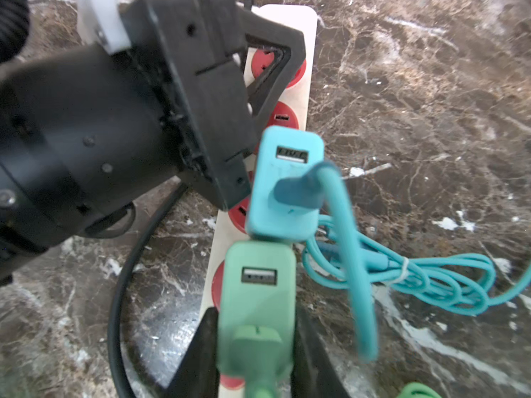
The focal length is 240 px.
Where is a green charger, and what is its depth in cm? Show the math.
Location: (257, 317)
Opposite edges: (218, 317), (294, 321)
Size in pixels = √((294 - 218)² + (321 - 317)²) = 76 px
Real size ≈ 2.5 cm
Distance = focal length · real size / size in pixels = 240 · 2.5 / 76 = 7.9 cm
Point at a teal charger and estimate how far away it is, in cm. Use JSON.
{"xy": [292, 148], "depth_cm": 9.3}
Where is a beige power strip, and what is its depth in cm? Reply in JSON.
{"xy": [299, 17], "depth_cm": 16.9}
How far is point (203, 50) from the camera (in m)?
0.07
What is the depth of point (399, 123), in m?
0.17
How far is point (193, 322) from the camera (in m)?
0.15
